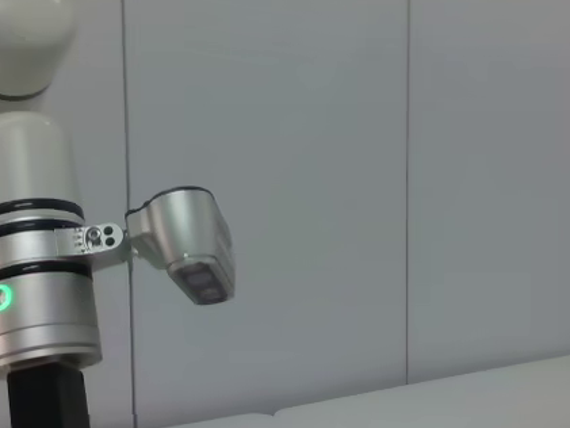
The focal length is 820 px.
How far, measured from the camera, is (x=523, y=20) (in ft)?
3.797

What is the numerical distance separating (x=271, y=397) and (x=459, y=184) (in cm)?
39.0

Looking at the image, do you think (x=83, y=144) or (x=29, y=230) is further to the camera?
(x=83, y=144)

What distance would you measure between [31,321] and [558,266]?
96.6 cm

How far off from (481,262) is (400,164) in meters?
0.204

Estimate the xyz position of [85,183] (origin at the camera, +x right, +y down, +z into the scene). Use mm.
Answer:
(-216, -33, 889)

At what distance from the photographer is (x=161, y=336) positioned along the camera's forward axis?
95.5 centimetres

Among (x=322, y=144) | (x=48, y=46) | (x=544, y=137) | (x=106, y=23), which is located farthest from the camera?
(x=544, y=137)

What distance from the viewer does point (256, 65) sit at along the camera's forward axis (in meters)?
0.969

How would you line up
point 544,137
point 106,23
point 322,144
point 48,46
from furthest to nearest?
point 544,137
point 322,144
point 106,23
point 48,46

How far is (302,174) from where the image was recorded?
1.017 metres

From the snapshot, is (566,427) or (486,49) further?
(486,49)

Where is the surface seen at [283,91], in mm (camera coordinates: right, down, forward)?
(-2, -148, 990)

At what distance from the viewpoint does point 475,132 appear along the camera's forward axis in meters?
1.141

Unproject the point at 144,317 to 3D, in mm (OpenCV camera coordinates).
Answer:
(-162, 119, 942)

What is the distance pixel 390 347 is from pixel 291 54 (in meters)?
0.416

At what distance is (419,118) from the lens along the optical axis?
109.2 cm

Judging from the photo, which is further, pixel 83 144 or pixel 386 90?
pixel 386 90

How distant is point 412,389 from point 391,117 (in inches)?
14.20

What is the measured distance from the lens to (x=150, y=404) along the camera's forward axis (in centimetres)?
95.9

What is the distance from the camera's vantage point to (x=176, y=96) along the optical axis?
0.925 metres

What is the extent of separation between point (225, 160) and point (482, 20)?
1.390 feet

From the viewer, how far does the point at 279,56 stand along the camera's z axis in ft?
3.220
